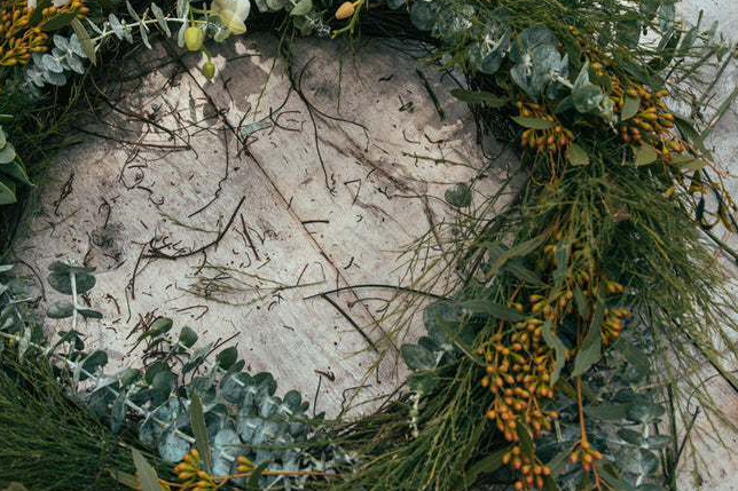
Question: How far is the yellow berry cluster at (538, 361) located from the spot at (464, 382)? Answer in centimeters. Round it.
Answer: 4

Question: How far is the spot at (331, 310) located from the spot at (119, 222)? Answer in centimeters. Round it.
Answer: 15

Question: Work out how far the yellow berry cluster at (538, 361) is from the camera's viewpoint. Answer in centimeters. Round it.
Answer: 54

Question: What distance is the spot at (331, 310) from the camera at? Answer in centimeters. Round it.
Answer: 62

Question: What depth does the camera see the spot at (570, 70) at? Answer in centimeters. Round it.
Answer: 57

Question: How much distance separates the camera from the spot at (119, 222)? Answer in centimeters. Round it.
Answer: 64

